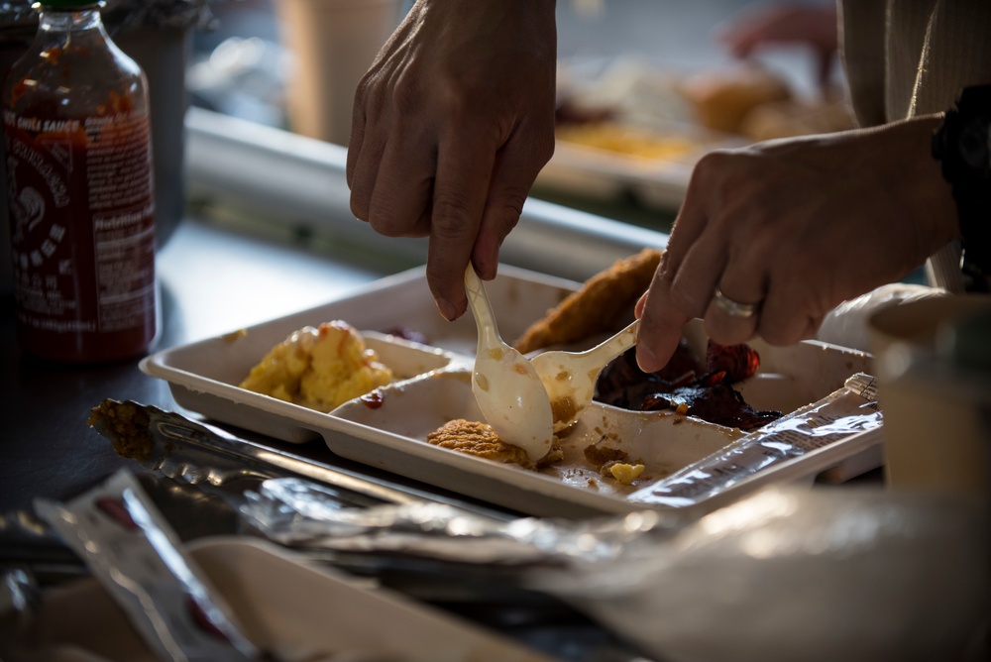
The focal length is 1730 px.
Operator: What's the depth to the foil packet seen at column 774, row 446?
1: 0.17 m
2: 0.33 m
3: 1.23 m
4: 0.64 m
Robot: 4
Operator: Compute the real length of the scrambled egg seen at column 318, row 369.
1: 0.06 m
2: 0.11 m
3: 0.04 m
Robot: 1
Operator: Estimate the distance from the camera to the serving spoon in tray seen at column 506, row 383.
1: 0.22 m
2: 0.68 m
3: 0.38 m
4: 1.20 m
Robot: 2
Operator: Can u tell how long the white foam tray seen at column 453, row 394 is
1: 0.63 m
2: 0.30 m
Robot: 2
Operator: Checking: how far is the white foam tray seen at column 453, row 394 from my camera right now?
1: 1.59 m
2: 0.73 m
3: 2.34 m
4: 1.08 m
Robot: 2
